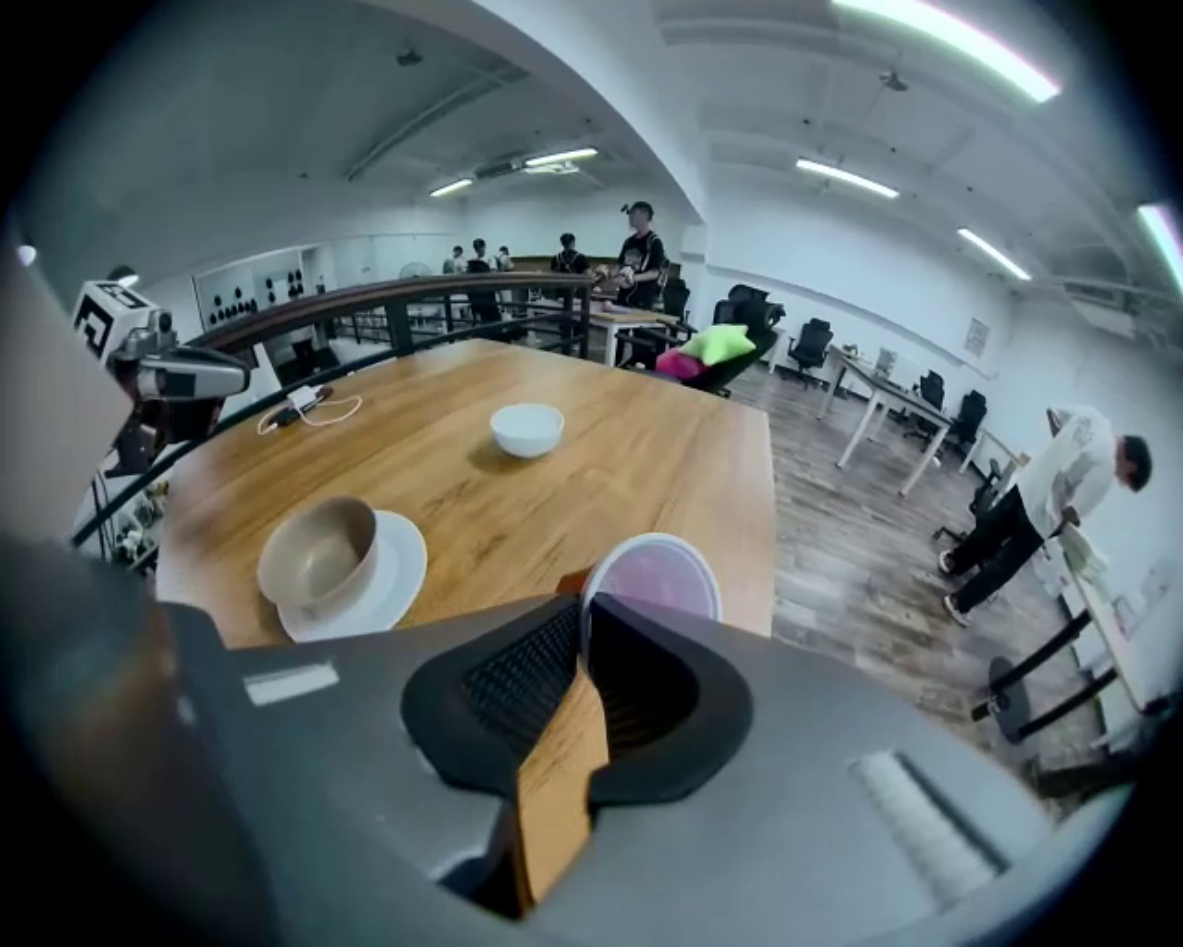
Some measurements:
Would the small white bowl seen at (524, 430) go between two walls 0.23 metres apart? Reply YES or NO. YES
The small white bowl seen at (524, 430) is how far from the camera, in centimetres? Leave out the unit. 40.5
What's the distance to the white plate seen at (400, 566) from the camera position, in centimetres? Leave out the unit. 21.8
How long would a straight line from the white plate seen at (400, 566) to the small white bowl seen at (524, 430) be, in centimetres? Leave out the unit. 24.9
